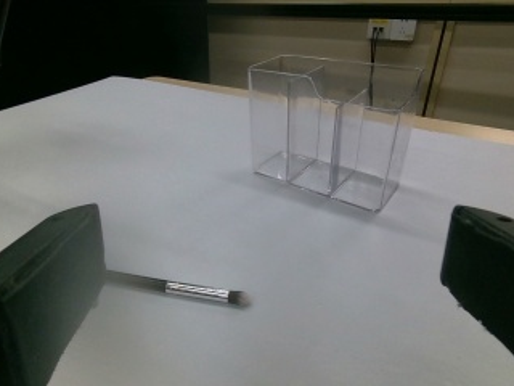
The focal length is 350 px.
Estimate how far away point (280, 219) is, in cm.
28.0
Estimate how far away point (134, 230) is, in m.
0.28
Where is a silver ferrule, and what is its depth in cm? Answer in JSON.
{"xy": [195, 291], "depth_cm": 21.7}
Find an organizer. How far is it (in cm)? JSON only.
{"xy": [334, 106], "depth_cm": 25.8}
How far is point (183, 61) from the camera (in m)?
1.33
